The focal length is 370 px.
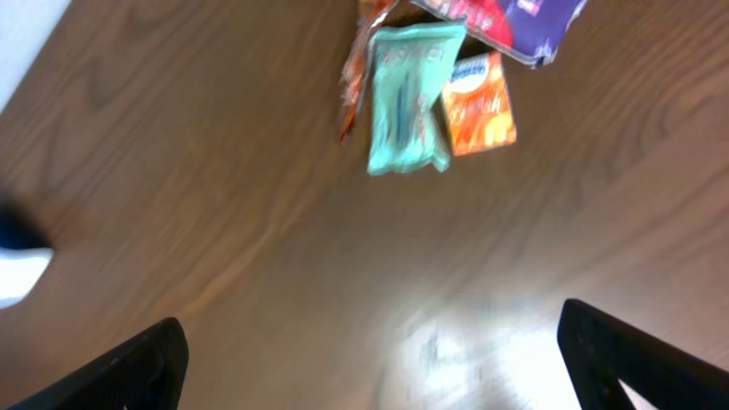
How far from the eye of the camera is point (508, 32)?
27.4cm

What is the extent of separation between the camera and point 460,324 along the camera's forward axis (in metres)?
0.36

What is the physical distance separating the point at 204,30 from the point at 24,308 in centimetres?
42.6

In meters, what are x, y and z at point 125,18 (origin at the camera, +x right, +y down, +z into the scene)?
(-0.250, -0.196, 0.388)

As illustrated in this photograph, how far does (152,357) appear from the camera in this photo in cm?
8.0

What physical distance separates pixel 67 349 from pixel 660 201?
675 mm

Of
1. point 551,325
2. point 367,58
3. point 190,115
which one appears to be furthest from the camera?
point 190,115

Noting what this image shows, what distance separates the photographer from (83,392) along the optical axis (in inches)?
2.42

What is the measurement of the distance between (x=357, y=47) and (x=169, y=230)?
0.29 m

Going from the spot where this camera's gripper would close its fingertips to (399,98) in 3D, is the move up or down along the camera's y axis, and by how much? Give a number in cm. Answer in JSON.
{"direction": "up", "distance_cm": 12.5}

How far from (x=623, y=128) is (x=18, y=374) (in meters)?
0.76

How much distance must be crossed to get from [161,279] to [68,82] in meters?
0.25

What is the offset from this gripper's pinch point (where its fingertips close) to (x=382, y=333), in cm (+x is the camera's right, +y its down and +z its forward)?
(2.2, 9.8, 28.5)

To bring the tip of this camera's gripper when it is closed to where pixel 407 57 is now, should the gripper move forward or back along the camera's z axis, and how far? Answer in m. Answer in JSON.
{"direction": "forward", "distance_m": 0.209}

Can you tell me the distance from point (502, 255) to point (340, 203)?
0.535 ft

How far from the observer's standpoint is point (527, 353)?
1.156 feet

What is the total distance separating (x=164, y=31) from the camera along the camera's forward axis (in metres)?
0.38

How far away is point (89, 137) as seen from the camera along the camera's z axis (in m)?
0.42

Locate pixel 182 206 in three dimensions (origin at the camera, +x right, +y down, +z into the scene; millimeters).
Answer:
(-196, 4, 405)

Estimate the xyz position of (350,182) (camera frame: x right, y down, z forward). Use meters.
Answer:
(-0.011, -0.020, 0.365)

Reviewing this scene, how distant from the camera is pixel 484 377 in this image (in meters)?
0.36

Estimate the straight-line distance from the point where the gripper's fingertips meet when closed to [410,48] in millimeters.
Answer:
266

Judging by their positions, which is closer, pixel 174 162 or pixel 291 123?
pixel 291 123

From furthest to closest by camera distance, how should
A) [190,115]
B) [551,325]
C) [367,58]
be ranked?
[190,115], [551,325], [367,58]

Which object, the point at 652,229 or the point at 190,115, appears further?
the point at 190,115

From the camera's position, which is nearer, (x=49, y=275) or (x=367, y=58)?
(x=367, y=58)

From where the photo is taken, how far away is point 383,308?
0.38 metres
